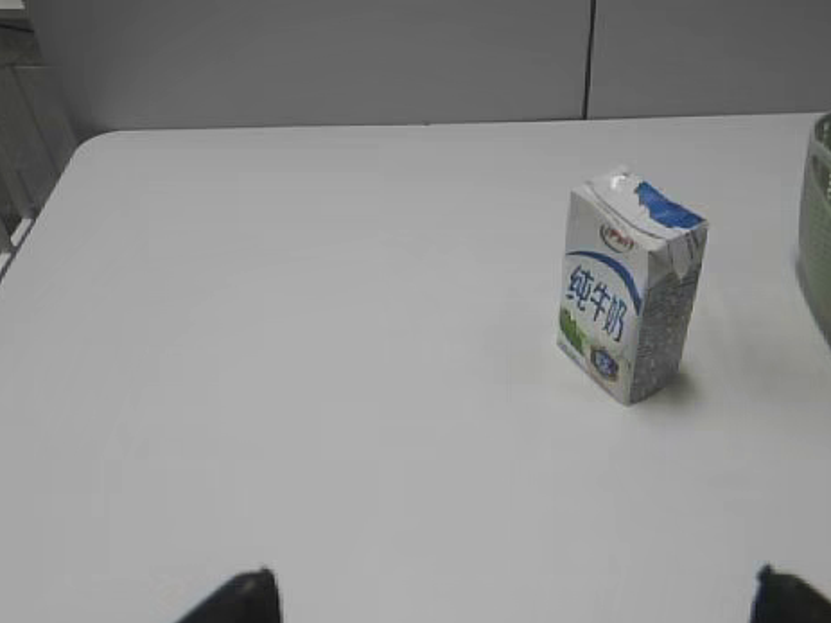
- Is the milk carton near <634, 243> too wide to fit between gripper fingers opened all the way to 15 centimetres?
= No.
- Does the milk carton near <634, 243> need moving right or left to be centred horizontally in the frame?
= left
